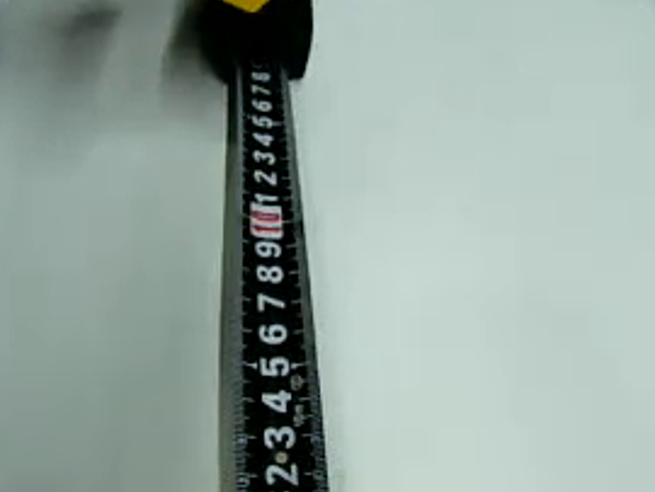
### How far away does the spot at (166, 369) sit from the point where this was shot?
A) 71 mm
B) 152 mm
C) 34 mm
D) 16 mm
B

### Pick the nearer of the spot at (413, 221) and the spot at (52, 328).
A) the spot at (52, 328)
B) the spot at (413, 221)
A

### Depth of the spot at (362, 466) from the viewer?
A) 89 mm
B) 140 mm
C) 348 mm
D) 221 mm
B

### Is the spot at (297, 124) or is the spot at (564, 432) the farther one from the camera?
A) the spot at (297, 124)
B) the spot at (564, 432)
A

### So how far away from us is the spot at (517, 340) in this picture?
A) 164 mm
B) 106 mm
A

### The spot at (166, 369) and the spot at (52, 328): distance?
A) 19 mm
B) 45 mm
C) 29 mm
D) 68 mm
B

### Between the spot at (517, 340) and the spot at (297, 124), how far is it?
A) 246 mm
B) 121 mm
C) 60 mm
B

